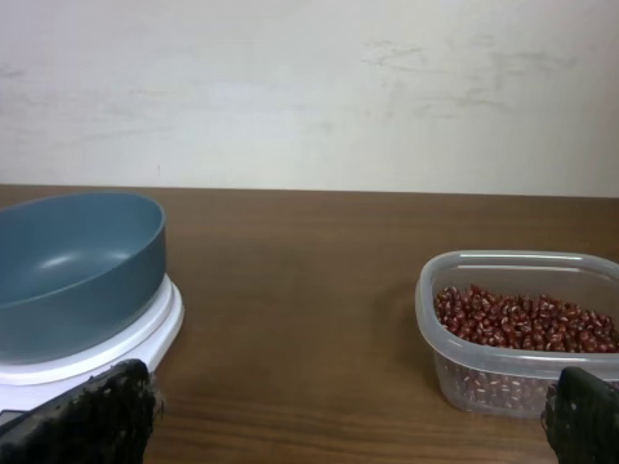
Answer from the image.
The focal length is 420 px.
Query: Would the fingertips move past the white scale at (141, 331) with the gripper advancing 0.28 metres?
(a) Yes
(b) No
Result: (a)
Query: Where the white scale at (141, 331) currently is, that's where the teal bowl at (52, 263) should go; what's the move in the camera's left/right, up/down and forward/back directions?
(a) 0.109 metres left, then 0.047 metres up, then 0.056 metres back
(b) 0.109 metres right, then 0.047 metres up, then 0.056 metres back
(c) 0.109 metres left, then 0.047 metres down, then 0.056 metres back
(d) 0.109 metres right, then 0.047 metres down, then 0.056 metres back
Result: (d)
